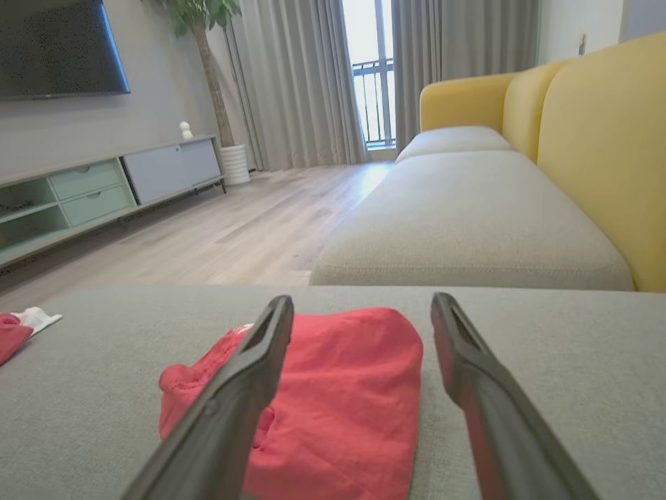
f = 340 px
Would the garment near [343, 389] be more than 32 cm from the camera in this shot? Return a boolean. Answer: False
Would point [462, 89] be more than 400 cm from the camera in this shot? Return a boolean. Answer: False
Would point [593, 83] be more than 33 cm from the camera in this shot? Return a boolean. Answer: True
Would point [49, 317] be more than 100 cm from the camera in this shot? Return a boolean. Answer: False
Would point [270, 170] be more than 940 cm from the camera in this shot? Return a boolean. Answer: False
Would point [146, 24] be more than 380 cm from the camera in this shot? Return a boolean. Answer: False
